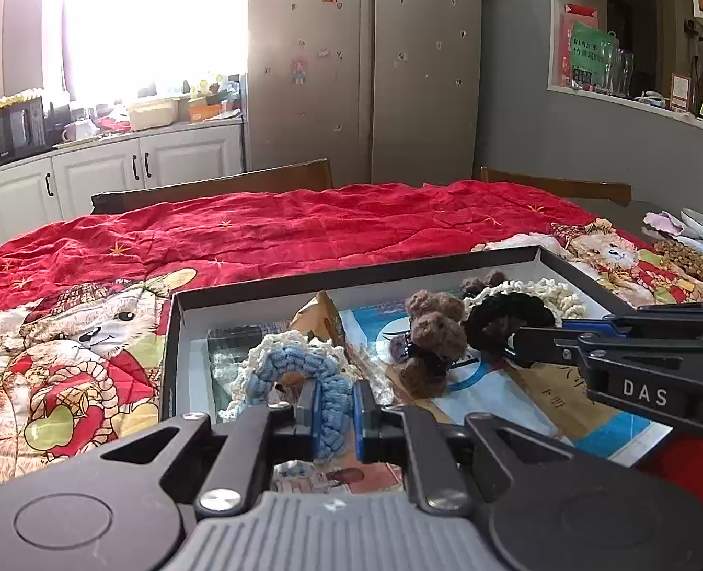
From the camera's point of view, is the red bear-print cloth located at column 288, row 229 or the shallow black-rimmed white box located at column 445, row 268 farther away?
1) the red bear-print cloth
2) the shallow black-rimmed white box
1)

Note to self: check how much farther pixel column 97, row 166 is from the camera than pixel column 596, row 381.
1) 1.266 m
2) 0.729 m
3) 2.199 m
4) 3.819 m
1)

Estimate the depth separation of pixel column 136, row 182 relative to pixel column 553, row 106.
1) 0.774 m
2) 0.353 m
2)

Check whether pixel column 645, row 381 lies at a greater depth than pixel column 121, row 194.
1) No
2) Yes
1)

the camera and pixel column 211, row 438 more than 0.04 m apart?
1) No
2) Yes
2)

